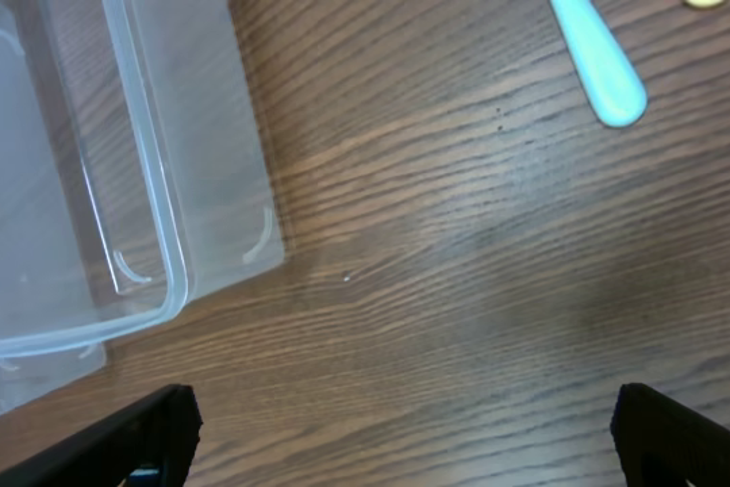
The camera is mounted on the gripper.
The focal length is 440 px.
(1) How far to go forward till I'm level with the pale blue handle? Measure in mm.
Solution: 142 mm.
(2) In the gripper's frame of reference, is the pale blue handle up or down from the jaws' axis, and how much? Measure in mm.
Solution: 54 mm up.
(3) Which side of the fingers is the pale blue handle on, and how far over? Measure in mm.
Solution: 97 mm right.
